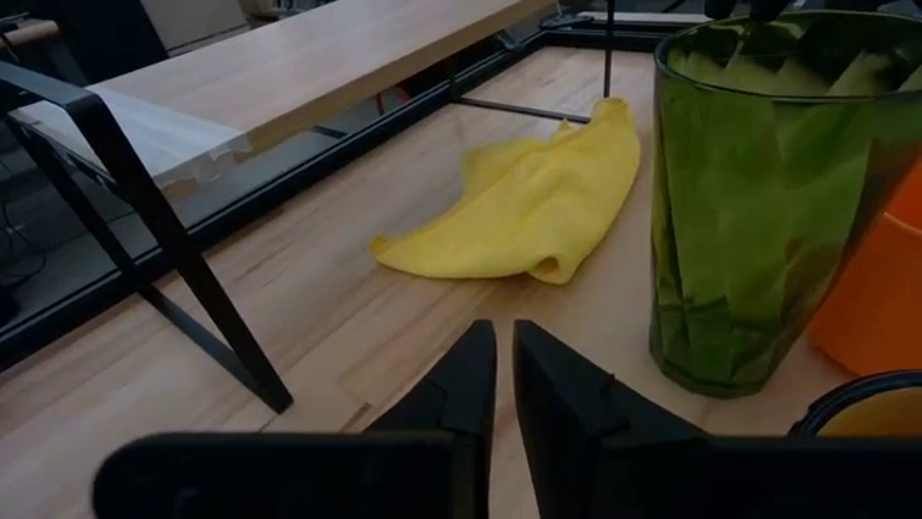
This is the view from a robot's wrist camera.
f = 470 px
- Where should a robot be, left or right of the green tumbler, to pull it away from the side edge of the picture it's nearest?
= left
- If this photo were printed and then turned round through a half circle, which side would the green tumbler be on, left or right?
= left
